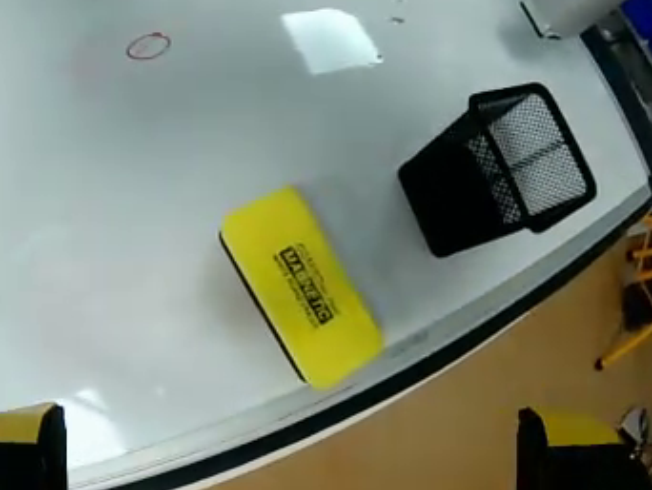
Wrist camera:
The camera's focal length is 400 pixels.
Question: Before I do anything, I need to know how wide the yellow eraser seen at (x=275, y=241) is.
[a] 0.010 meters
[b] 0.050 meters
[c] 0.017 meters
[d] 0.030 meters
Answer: [b] 0.050 meters

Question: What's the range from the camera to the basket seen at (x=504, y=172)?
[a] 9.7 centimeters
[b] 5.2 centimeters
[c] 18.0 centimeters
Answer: [c] 18.0 centimeters

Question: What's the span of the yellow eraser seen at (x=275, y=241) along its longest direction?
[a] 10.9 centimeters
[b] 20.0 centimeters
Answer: [a] 10.9 centimeters

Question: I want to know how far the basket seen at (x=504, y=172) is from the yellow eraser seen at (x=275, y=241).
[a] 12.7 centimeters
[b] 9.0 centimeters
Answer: [a] 12.7 centimeters

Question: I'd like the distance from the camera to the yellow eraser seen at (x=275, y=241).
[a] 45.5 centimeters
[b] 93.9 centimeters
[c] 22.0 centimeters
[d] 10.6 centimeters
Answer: [c] 22.0 centimeters

